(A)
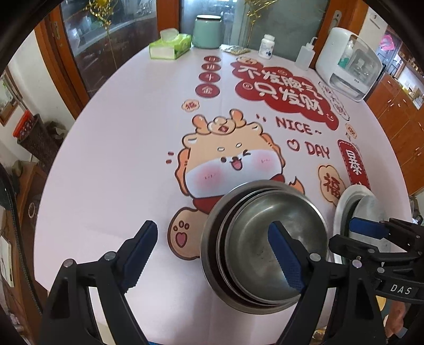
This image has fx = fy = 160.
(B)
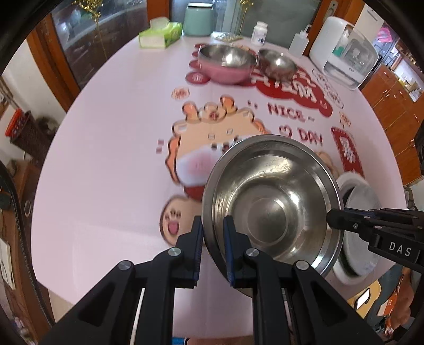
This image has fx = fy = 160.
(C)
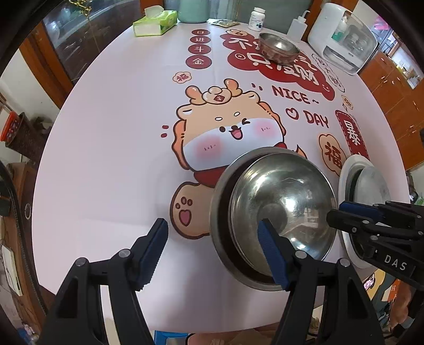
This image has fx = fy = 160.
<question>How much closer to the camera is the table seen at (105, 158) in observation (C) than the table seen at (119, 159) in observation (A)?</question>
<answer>39 mm</answer>
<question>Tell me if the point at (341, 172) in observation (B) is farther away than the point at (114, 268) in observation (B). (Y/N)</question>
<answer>Y</answer>
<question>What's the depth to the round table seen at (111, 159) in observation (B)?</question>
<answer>About 222 mm</answer>
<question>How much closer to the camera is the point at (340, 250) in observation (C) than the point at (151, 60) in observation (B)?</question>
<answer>145 mm</answer>
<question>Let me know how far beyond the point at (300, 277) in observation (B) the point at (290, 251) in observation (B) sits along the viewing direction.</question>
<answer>About 95 mm</answer>
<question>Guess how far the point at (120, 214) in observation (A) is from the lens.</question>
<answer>About 200 mm</answer>
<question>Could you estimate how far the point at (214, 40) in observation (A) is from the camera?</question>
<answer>About 432 mm</answer>
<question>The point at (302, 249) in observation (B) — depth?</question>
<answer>About 150 mm</answer>
